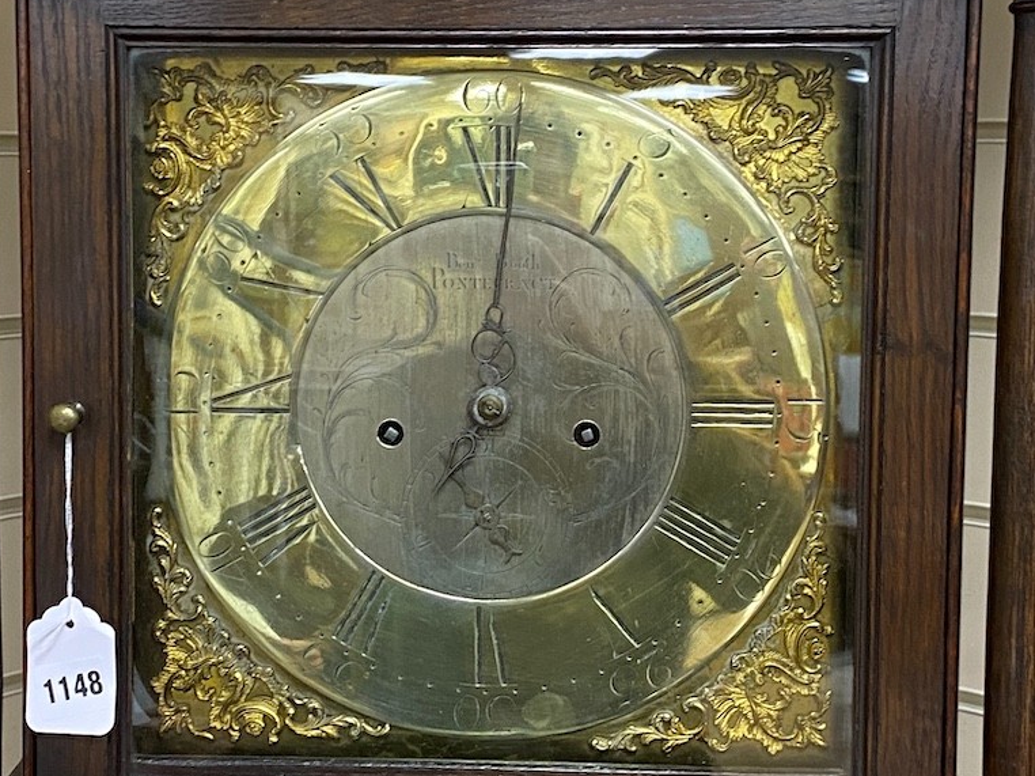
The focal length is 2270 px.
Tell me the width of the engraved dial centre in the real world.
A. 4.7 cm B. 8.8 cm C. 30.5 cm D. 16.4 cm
D
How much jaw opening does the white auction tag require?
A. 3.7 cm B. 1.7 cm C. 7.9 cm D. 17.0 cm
A
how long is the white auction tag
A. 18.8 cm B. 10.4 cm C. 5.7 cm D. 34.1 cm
C
